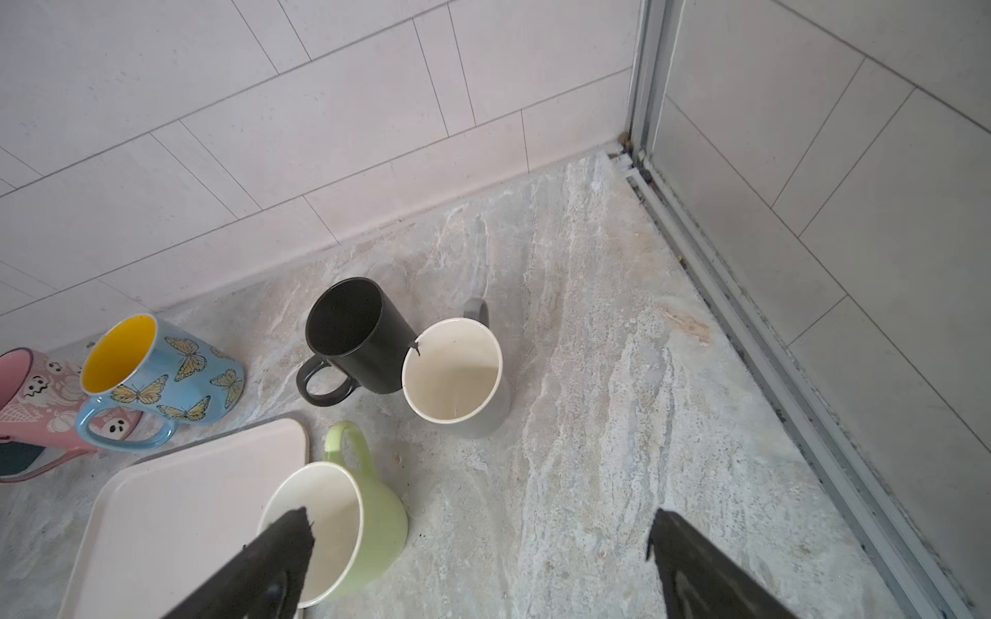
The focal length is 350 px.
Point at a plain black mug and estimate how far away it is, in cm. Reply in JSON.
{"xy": [356, 310], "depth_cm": 36.8}
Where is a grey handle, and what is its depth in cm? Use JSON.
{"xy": [476, 302], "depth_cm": 39.3}
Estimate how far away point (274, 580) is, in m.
0.077
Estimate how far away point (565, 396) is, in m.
0.339
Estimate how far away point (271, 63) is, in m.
0.357
